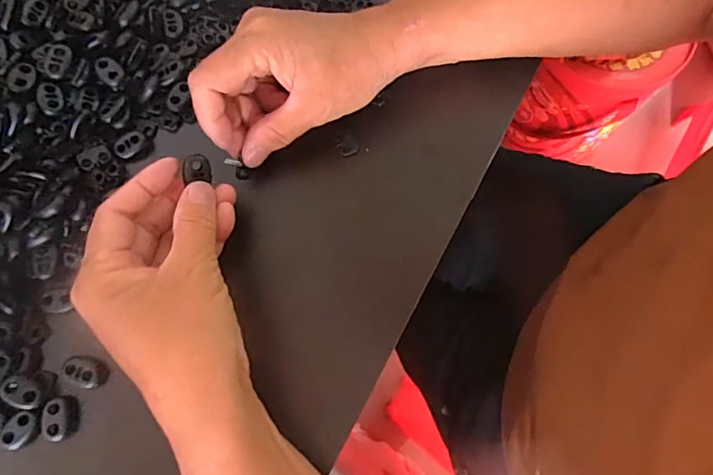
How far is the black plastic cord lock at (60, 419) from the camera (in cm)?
28.3
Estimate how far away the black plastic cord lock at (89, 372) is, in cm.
29.1
